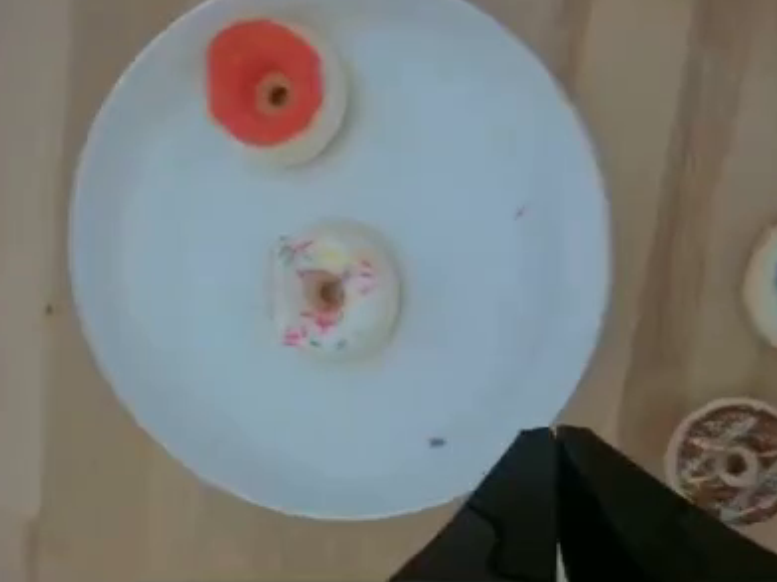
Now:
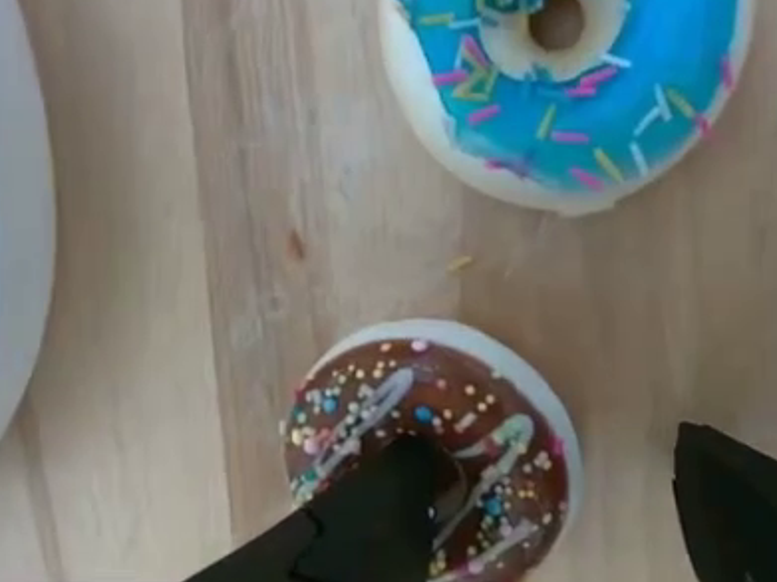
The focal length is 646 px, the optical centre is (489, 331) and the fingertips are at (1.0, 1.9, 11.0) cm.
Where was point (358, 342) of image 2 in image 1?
[726, 404]
